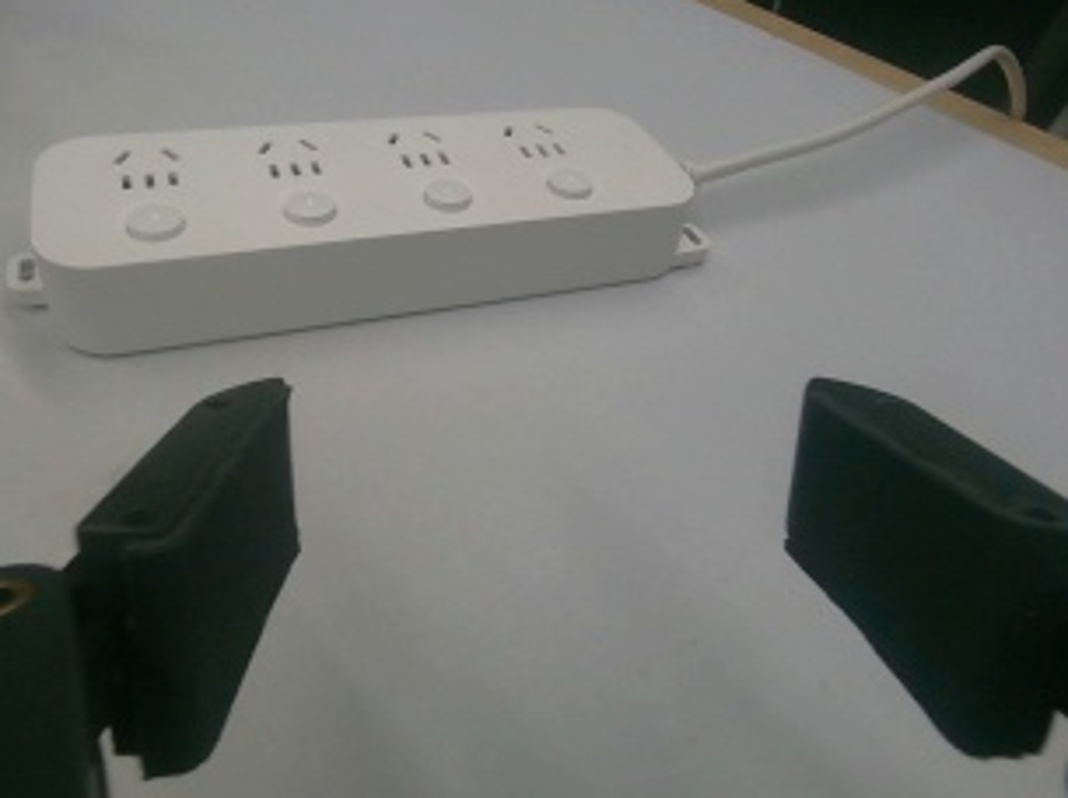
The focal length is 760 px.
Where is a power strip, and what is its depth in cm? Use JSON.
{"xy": [250, 229], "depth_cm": 21.1}
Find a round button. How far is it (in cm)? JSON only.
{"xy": [155, 222], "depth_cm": 20.5}
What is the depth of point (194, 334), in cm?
21.6
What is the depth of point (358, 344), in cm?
23.0
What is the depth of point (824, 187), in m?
0.333
